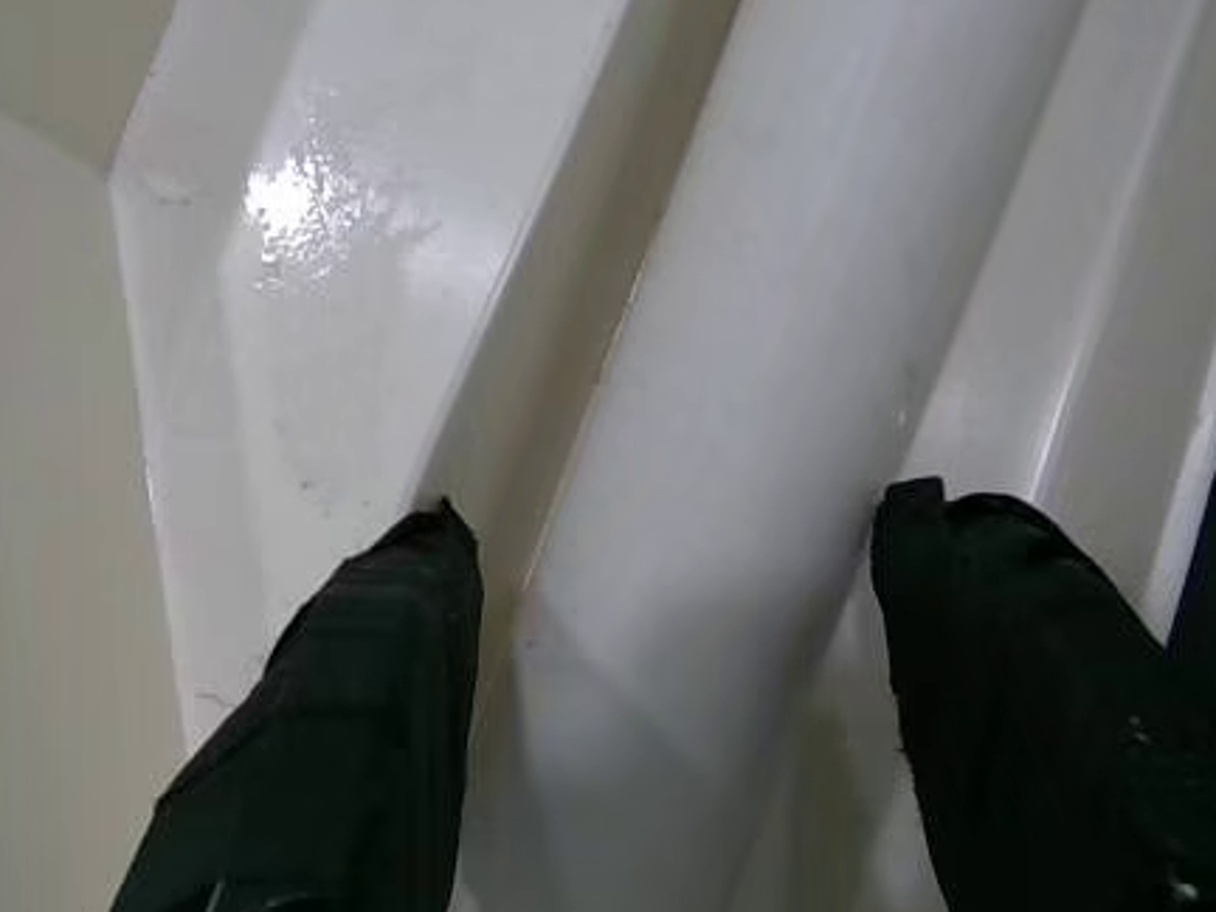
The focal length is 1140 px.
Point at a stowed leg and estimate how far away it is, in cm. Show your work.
Position in the image: (803, 319)
Endpoints: (614, 351), (896, 463)
Span in pixels = √((896 − 614)² + (463 − 351)²) = 303 px
True span ≈ 2.8 cm
Distance = focal length × true span ÷ span in pixels = 1140 × 2.8 ÷ 303 = 10.5 cm
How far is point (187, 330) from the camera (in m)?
0.14
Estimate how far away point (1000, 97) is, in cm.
10.7
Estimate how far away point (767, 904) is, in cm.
10.5
